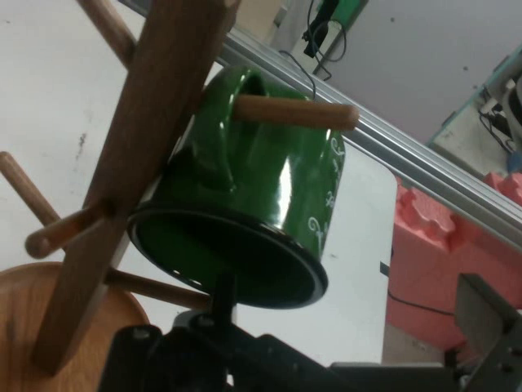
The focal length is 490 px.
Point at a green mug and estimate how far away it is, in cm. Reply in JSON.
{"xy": [241, 202], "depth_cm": 19.2}
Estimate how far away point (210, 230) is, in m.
0.26
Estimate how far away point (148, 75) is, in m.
0.18
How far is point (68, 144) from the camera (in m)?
0.52
